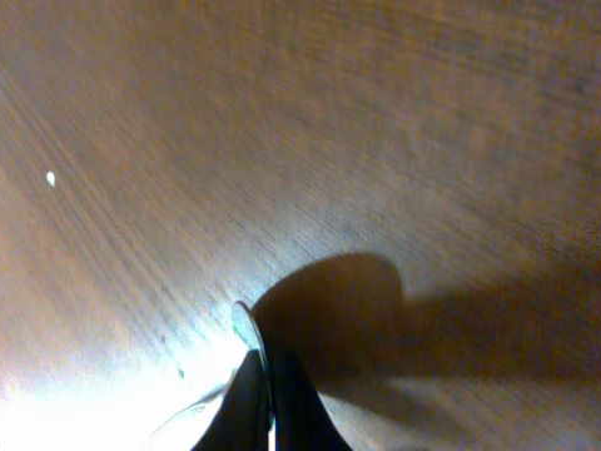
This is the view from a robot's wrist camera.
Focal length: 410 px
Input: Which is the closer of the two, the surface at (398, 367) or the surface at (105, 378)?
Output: The surface at (398, 367)
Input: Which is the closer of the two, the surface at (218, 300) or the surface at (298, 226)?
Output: The surface at (298, 226)
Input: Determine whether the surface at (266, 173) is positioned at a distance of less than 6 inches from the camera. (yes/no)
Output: Yes
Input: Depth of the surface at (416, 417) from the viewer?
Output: About 3.1 inches
